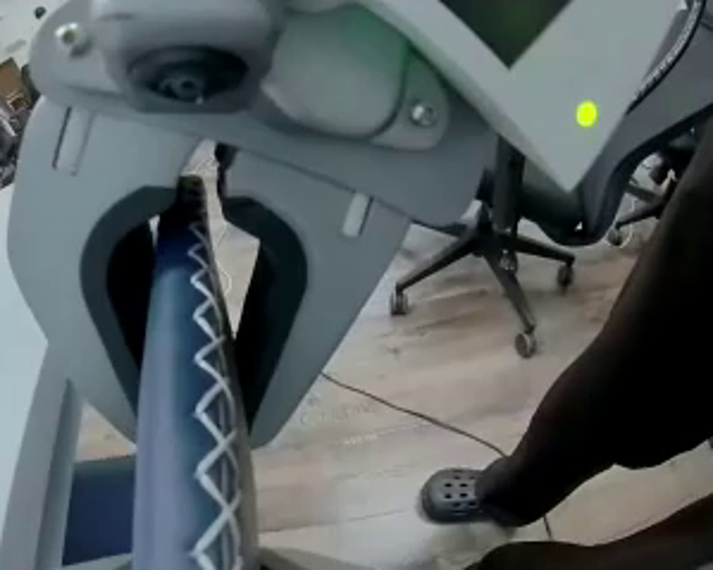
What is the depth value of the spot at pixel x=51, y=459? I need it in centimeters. Around 11.7 centimeters.
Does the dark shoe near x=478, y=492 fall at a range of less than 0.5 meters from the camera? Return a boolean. false
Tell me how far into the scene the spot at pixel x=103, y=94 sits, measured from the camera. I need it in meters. Estimated at 0.075 meters.
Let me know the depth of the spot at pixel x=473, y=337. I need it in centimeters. Estimated at 117.6 centimeters.
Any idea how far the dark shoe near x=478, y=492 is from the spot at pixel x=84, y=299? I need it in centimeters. About 87.2 centimeters.
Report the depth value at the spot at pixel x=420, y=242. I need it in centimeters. About 150.8 centimeters.
